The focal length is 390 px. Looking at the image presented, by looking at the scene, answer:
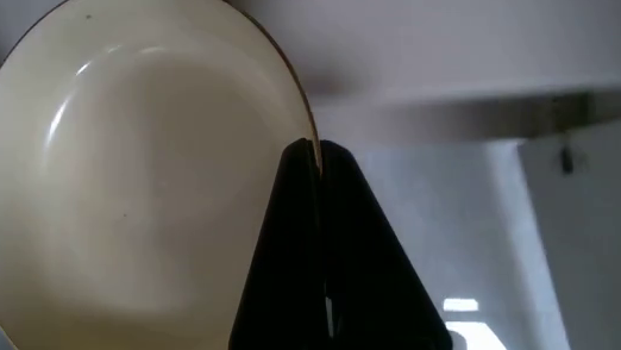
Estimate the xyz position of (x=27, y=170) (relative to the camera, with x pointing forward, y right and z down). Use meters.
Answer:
(0.151, -0.114, -0.002)

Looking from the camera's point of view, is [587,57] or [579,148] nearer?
[587,57]

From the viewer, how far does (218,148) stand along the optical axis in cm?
14.9

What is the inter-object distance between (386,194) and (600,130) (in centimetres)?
34.3

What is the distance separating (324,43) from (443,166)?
16.70 inches

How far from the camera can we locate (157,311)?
15.3 cm

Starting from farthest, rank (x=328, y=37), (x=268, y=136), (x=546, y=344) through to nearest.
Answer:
(x=546, y=344) > (x=328, y=37) > (x=268, y=136)

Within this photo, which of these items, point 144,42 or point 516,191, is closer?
point 144,42

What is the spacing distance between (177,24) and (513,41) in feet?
0.53

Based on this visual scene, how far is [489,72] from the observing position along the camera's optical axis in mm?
199

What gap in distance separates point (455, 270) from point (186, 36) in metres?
0.55

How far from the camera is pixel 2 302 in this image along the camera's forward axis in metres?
0.14

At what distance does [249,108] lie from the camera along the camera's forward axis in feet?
0.47

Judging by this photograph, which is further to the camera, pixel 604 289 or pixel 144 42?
pixel 604 289

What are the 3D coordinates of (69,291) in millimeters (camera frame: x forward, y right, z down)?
(152, -97, 47)

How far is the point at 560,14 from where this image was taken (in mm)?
193

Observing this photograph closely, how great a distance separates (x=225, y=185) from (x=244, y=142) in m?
0.02

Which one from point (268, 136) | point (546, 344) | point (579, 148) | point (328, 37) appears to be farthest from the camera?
point (546, 344)

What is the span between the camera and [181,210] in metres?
0.15

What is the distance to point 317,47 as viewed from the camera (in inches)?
8.47

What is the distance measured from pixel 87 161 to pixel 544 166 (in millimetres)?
369

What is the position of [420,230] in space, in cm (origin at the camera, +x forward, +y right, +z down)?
(59.8, 16.4, 8.2)

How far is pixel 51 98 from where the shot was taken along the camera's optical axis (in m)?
0.15
